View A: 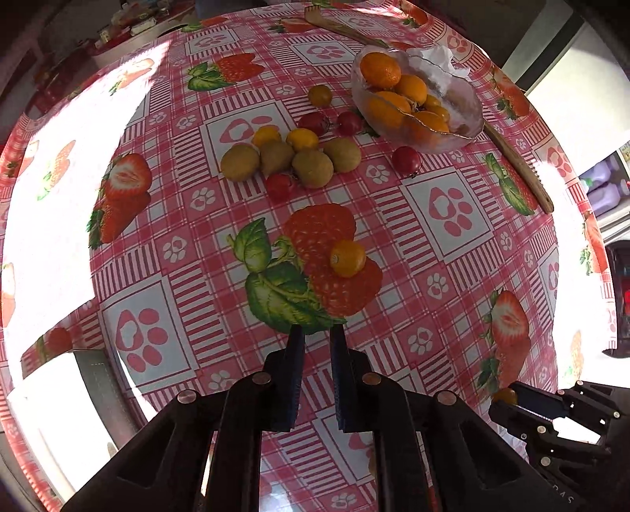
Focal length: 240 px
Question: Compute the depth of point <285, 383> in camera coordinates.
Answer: 7.8 cm

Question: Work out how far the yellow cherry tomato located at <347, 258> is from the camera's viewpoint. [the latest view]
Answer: 13.8 cm

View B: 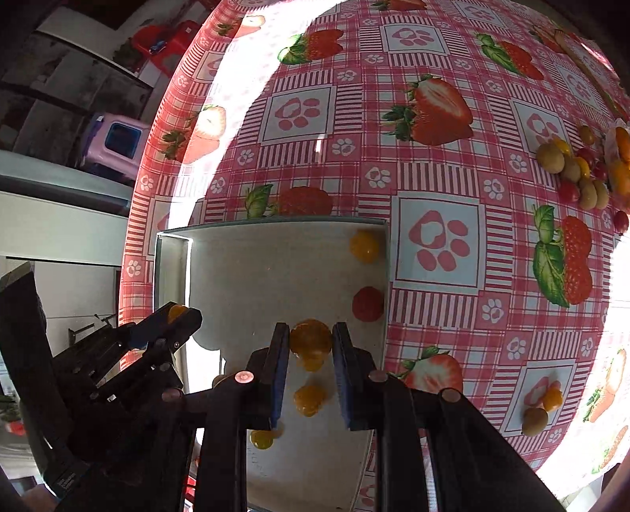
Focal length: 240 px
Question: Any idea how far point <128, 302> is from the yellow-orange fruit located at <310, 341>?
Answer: 21.5 cm

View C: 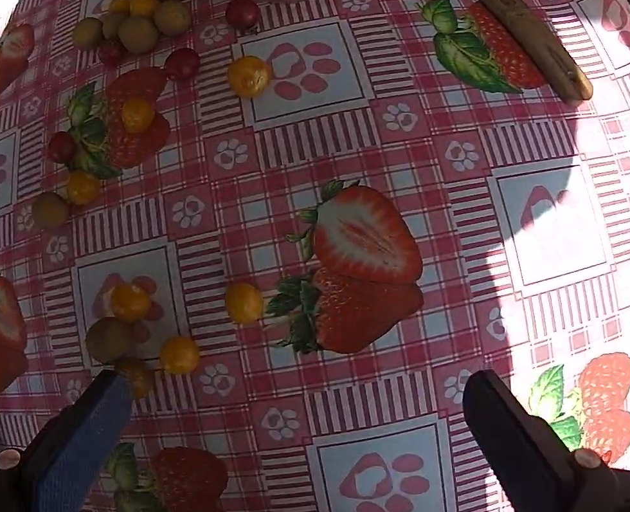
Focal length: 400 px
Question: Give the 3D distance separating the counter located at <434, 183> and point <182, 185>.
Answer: 14.0 cm

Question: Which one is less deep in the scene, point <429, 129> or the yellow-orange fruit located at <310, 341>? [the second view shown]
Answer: the yellow-orange fruit located at <310, 341>

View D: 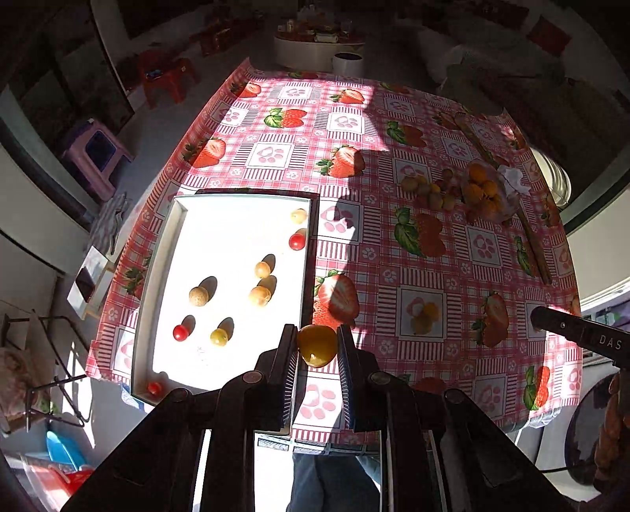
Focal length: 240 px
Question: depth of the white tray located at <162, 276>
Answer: 29.6 cm

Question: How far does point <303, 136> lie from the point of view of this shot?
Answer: 40.6 cm

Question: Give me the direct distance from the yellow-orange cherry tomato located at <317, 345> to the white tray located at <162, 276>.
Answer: 29.0 cm

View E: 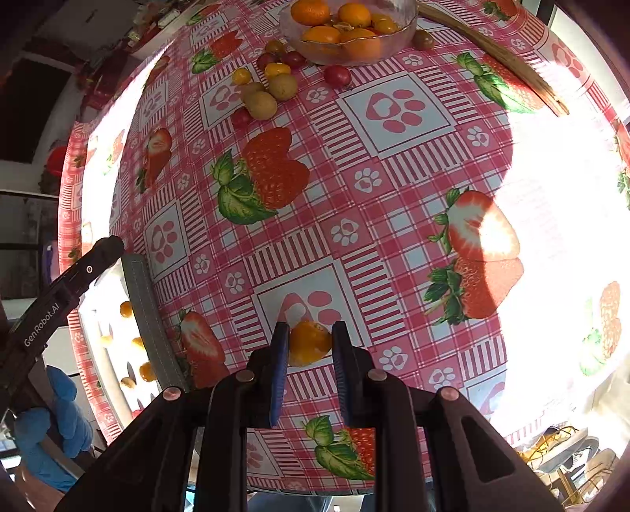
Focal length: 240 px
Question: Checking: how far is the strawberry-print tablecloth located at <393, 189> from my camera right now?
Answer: 15.2 cm

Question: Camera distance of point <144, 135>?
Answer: 25.2 cm

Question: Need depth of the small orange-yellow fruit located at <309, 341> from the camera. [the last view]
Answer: 12.2 cm

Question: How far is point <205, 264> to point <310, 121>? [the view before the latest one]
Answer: 34.4 cm

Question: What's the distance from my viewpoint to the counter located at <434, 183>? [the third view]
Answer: 20.5 cm

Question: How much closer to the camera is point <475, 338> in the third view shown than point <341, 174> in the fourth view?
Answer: 17.9 cm

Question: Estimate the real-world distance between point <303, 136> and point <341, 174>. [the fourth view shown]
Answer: 11.8 cm

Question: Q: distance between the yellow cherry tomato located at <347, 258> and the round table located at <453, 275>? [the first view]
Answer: 8.7 cm

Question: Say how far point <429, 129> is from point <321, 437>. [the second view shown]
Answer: 27.5 cm

